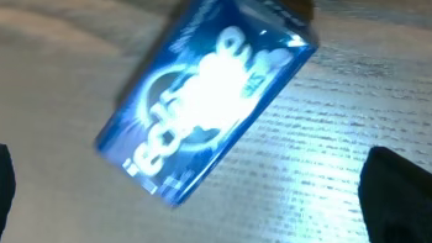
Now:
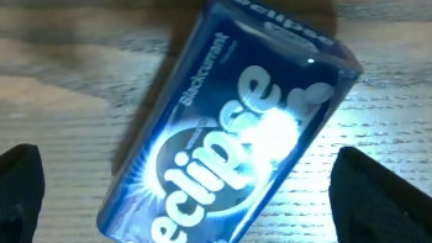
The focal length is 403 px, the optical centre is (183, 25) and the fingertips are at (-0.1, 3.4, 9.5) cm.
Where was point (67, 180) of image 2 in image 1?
[79, 110]
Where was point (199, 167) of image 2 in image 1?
[179, 105]
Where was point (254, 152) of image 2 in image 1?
[223, 99]
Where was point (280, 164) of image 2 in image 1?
[244, 114]
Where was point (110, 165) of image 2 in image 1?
[112, 103]
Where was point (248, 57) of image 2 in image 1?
[229, 18]
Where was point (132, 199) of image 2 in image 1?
[124, 125]
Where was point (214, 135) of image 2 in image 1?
[193, 79]
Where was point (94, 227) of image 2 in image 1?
[92, 147]
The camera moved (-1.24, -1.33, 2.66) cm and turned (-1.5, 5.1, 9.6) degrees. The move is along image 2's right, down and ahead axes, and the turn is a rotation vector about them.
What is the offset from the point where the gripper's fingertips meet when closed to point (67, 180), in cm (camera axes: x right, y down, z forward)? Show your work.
Match in image 1: (79, 110)
Lens distortion: small
Without the rotation = (79, 110) rotated by (1.5, -5.1, -9.6) degrees = (56, 121)
Parallax in y = 121 - 180 = -59 px
Pixels from centre = 121 - 25 = 96 px
Depth = (focal length * move down - pixels from centre * move ahead) / parallax = (403 * (-1.33) - 96 * 2.66) / (-59) = (-535.99 - 255.36) / (-59) = -791.35 / (-59) = 13.4 cm
Right of the camera = (x - centre x) * depth / focal length = (67 - 183) * 13.4 / 403 = -3.9 cm
Down from the camera = (y - centre y) * depth / focal length = (180 - 25) * 13.4 / 403 = 5.2 cm
Offset = (right, down, depth) - fingertips = (-3.9, 5.2, 13.4) - (-0.1, 3.4, 9.5) = (-3.8, 1.8, 3.9) cm
Between the fingers? no
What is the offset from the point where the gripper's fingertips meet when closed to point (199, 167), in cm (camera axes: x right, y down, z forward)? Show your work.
Match in image 1: (179, 105)
Lens distortion: small
Without the rotation = (179, 105) rotated by (1.5, -5.1, -9.6) degrees = (156, 97)
Parallax in y = 97 - 167 = -70 px
Pixels from centre = 97 - 25 = 72 px
Depth = (focal length * move down - pixels from centre * move ahead) / parallax = (403 * (-1.33) - 72 * 2.66) / (-70) = (-535.99 - 191.52) / (-70) = -727.51 / (-70) = 10.4 cm
Right of the camera = (x - centre x) * depth / focal length = (199 - 183) * 10.4 / 403 = 0.4 cm
Down from the camera = (y - centre y) * depth / focal length = (167 - 25) * 10.4 / 403 = 3.7 cm
Offset = (right, down, depth) - fingertips = (0.4, 3.7, 10.4) - (-0.1, 3.4, 9.5) = (0.5, 0.3, 0.9) cm
Between the fingers? maybe
